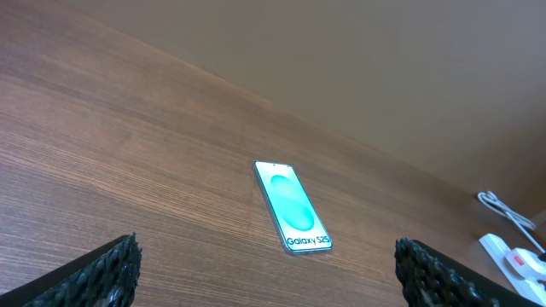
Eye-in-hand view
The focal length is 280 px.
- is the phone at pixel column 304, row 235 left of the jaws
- no
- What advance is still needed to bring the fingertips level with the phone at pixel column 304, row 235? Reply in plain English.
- The phone at pixel column 304, row 235 lies ahead of the gripper tips, along the gripper axis, by 186 mm.
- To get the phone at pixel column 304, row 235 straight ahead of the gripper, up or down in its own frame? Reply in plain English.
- In the tool frame, the vertical direction toward the phone at pixel column 304, row 235 is down.
